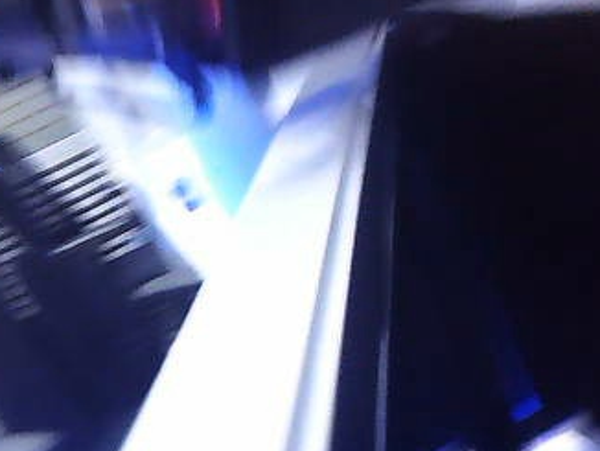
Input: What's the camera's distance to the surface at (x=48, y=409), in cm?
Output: 146.8 cm
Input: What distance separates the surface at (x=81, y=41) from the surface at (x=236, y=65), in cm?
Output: 6.2 cm
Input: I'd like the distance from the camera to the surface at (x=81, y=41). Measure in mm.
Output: 291 mm
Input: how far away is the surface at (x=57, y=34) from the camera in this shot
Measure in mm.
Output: 295 mm
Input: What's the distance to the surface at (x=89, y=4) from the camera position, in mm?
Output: 276 mm
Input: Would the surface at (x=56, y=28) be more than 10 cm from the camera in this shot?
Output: yes
